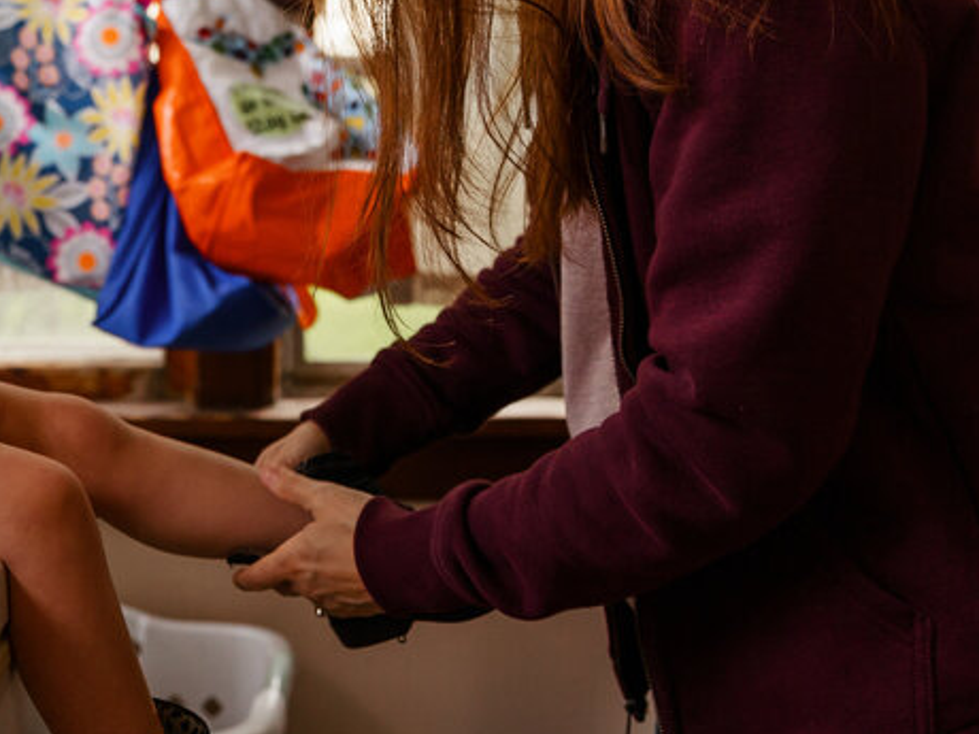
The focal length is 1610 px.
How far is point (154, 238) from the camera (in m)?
2.100
